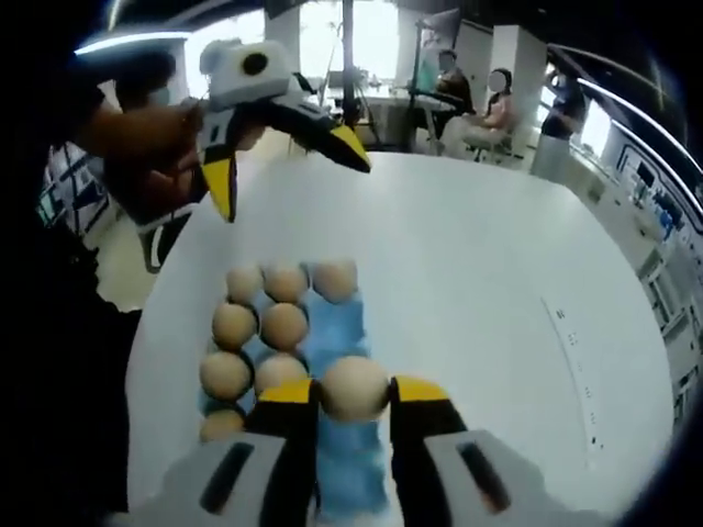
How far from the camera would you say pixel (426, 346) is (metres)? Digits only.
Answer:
0.208
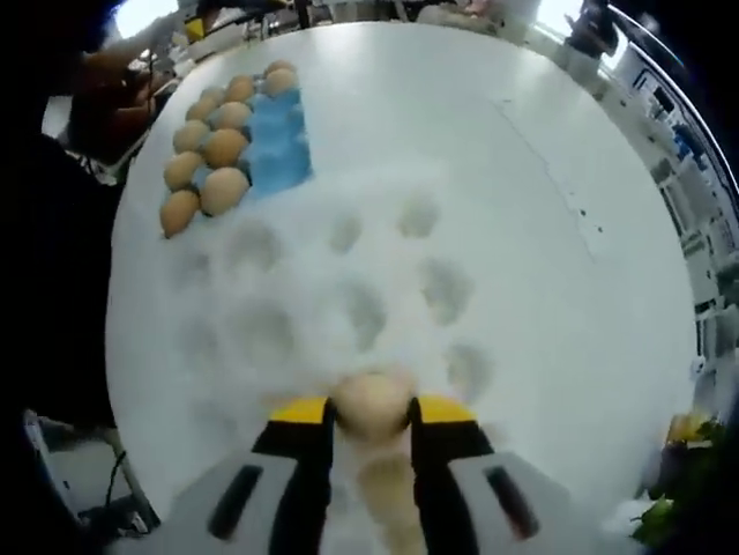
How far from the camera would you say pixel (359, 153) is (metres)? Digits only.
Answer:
0.187
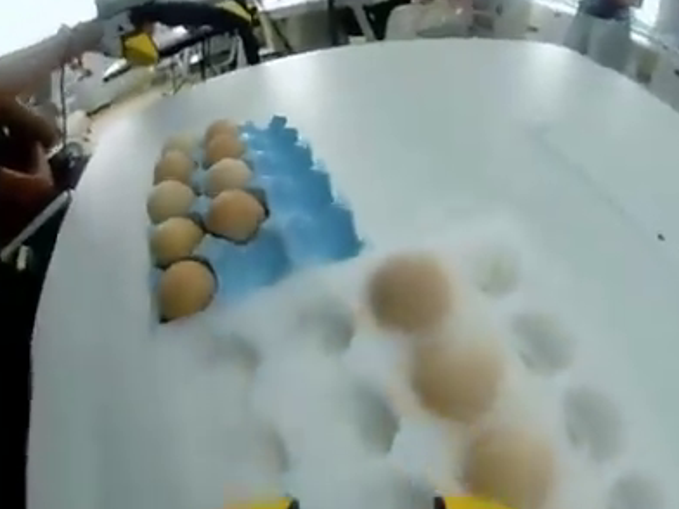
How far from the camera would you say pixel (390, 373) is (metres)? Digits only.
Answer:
0.159
